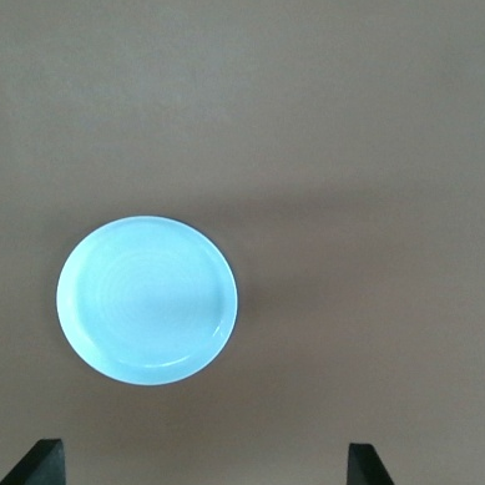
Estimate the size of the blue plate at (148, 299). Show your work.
Real span ≈ 18.5 cm
Edge pixels: (56, 301), (237, 301)
Span in the image = 237 − 56 = 181 px
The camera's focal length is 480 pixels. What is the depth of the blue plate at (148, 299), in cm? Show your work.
Distance = focal length × real span ÷ span in the image = 480 × 18.5 ÷ 181 = 49.1 cm
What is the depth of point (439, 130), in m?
0.501
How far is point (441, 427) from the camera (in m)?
0.602
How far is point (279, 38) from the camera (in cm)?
46.0
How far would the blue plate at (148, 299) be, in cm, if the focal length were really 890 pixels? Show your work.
Distance = focal length × real span ÷ span in the image = 890 × 18.5 ÷ 181 = 91.0 cm
